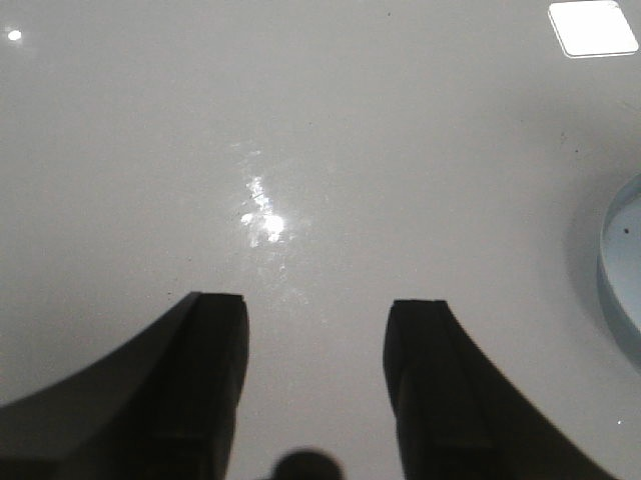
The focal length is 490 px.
1. What distance is the spot at (403, 236) from the camera at? Answer in millimetres. A rough figure will do. Spell it out.
three hundred eighty-four millimetres
2. Find the depth of the spot at (135, 46). Answer in millimetres. A rough figure will do. Spell it out.
four hundred ninety-seven millimetres
3. Of the spot at (597, 443) and the spot at (399, 200), which sits deeper in the scene?
the spot at (399, 200)
